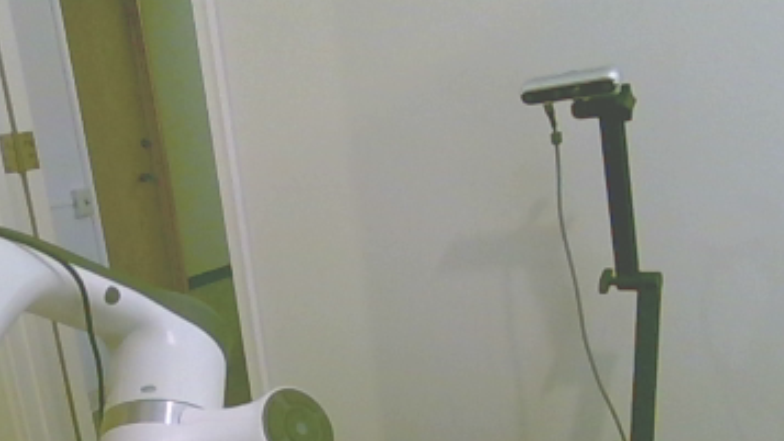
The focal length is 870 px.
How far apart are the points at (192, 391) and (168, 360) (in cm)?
3.1
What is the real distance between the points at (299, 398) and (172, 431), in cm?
10.1
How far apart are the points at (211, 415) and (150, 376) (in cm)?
5.8
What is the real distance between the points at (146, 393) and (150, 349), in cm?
3.9
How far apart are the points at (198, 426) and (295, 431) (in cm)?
7.2
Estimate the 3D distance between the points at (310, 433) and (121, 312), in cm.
17.1
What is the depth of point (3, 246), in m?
0.56
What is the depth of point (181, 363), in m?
0.67
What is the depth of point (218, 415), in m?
0.65
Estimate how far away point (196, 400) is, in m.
0.67
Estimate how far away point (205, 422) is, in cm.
64.6
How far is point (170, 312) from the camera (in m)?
0.69
